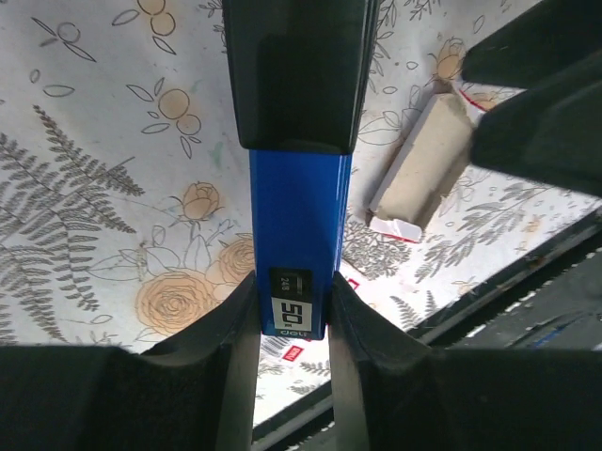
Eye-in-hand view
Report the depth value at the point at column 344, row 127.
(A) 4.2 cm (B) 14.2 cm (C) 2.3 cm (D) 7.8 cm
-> (D) 7.8 cm
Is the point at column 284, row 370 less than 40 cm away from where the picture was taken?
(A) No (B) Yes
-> (B) Yes
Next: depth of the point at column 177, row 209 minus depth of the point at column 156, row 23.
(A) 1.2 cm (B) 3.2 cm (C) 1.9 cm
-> (B) 3.2 cm
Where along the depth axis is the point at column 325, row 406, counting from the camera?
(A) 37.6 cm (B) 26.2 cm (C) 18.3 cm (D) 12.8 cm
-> (B) 26.2 cm
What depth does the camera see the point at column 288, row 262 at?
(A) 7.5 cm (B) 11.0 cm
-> (B) 11.0 cm
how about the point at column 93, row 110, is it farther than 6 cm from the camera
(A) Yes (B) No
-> (A) Yes
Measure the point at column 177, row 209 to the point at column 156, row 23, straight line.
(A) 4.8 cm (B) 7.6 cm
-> (B) 7.6 cm
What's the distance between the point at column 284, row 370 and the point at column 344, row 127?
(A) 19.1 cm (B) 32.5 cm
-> (A) 19.1 cm
